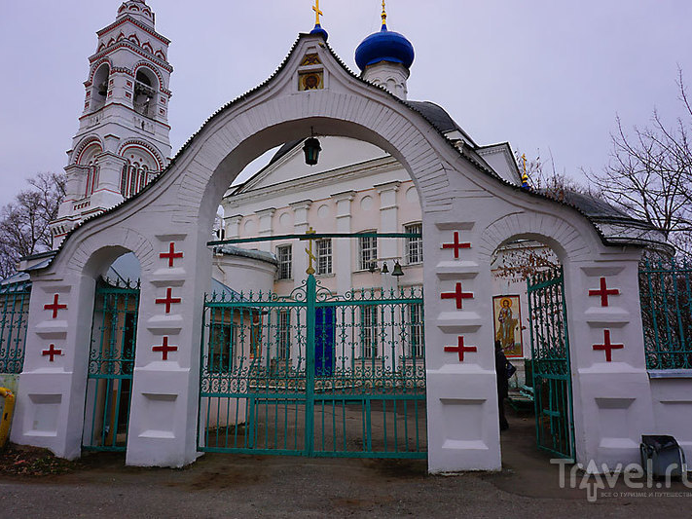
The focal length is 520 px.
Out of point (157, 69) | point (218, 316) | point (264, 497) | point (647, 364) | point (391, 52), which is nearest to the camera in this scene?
point (264, 497)

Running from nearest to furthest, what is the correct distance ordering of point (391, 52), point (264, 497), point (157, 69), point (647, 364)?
point (264, 497) < point (647, 364) < point (391, 52) < point (157, 69)

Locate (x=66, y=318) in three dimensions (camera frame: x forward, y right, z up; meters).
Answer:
(7.13, -3.88, -0.82)

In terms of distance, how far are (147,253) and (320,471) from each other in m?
3.69

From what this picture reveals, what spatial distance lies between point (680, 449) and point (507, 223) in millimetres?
3069

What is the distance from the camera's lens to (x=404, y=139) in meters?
6.88

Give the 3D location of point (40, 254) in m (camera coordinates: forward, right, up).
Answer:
(9.87, -5.88, 0.10)

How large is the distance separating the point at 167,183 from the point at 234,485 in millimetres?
4071

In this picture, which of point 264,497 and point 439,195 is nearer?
point 264,497

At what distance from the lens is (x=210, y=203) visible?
7460 millimetres

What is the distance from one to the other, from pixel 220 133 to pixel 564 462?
20.2ft

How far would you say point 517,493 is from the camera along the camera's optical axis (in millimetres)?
5312

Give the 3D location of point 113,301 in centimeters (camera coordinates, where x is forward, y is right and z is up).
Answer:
(771, -348, -62)

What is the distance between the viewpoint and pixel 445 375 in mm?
6212

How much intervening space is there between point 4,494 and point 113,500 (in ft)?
3.90

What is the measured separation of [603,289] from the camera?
6224 millimetres

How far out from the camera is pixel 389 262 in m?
20.6

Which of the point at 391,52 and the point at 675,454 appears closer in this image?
the point at 675,454

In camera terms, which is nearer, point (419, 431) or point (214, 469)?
point (214, 469)

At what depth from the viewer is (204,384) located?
7249 mm

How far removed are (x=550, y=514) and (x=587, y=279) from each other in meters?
2.79

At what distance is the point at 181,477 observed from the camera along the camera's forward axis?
614cm

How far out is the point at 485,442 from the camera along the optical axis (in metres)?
6.09
